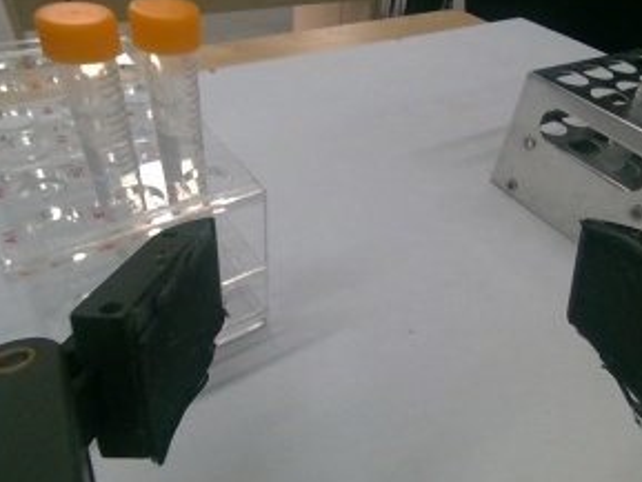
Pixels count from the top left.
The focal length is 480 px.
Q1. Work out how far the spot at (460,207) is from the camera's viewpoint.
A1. Around 28.1 centimeters.

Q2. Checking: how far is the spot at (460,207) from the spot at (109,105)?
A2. approx 19.9 centimeters

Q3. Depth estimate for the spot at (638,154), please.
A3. Roughly 23.4 centimeters from the viewpoint.

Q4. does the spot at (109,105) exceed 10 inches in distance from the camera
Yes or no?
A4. No.

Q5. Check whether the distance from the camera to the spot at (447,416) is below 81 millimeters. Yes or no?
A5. No.

